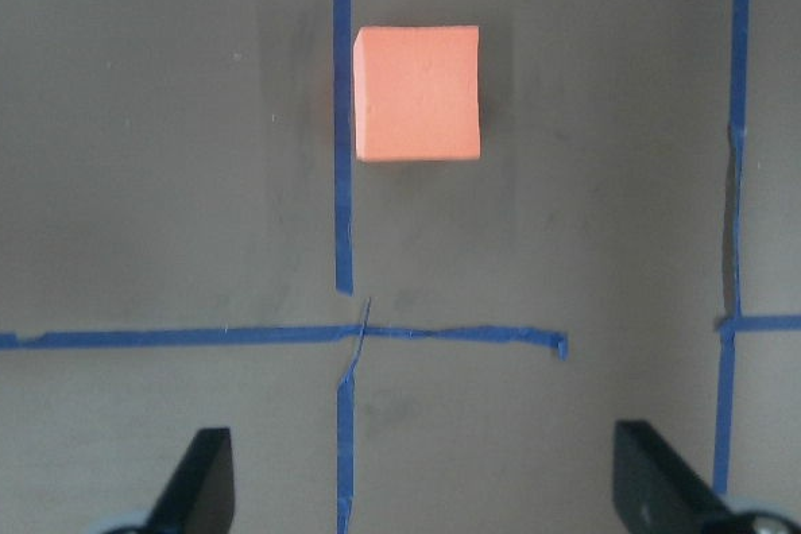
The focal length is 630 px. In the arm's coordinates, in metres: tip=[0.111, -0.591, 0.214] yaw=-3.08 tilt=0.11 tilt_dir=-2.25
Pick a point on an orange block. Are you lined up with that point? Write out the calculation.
Orange block: pixel (416, 74)
Spot straight below the gripper: (370, 301)
Error right in the picture: about 0.020 m
Error up in the picture: about 0.120 m
Picture right, in the arm's axes = (cos(yaw), sin(yaw)) = (cos(-3.08), sin(-3.08)) = (-0.998, -0.062)
Picture up, in the arm's axes = (-sin(yaw), cos(yaw)) = (0.062, -0.998)
Move = error right * picture right + error up * picture up = 0.020 * (-0.998, -0.062) + 0.120 * (0.062, -0.998) = (-0.013, -0.121) m
Goal = tip + move = (0.111, -0.591) + (-0.013, -0.121) = (0.098, -0.712) m
Distance to move = sqrt((-0.013)^2 + (-0.121)^2) = 0.122 m
Lined up (within 0.02 m)? 0.122 >= 0.02, so no
